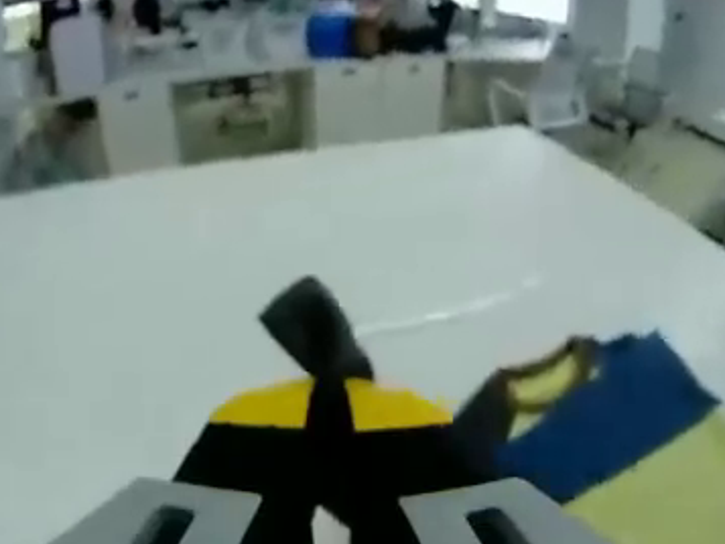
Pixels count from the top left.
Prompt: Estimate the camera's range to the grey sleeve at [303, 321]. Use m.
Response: 0.127 m

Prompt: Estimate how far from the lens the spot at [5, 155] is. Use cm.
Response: 197.3 cm

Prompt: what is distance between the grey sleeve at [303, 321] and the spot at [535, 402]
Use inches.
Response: 14.8 in

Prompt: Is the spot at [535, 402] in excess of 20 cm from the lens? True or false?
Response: true

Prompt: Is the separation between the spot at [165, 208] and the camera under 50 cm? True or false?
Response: false

